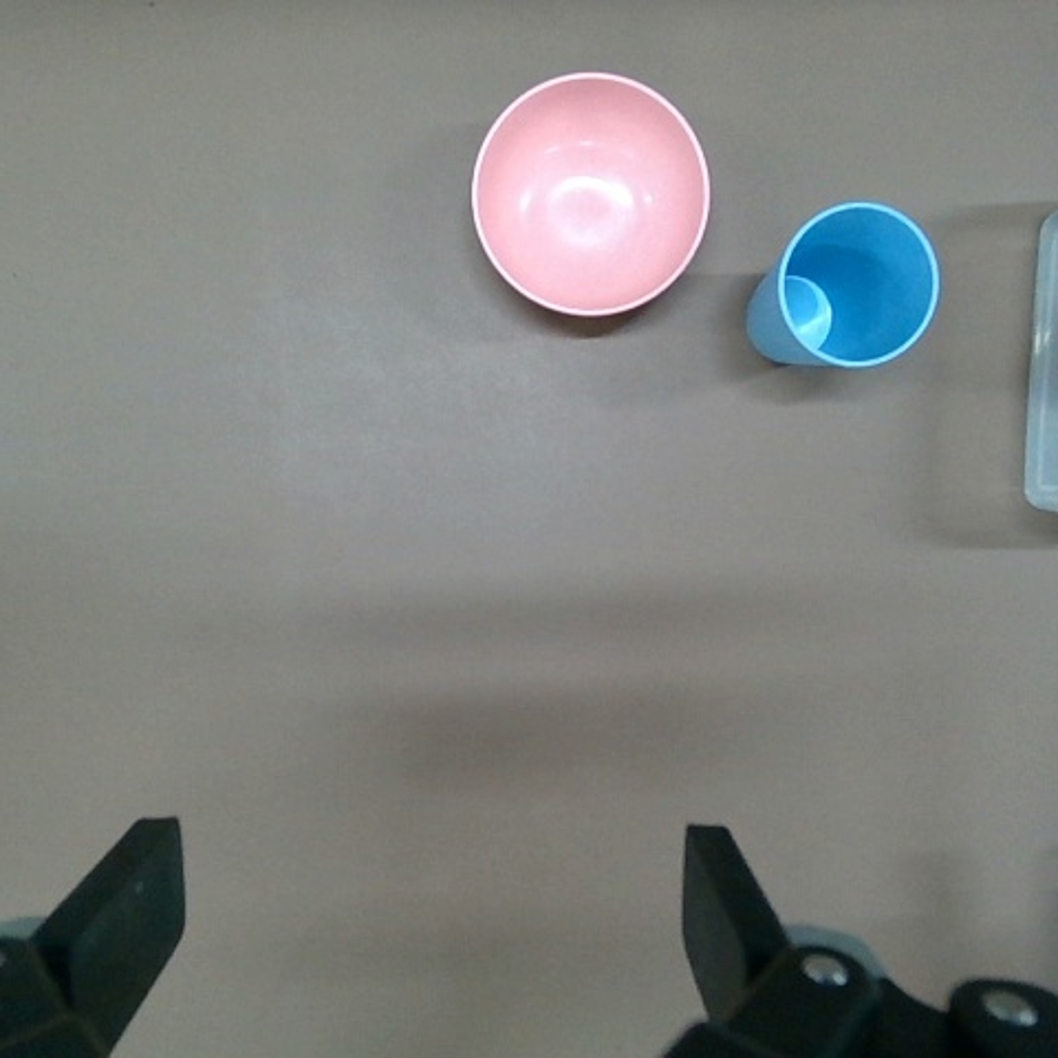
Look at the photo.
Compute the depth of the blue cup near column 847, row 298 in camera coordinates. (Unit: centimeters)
51.3
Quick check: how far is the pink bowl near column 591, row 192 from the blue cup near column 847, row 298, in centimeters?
16.8
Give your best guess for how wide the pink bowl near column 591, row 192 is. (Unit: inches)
5.4
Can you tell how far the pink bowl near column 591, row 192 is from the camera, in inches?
20.6
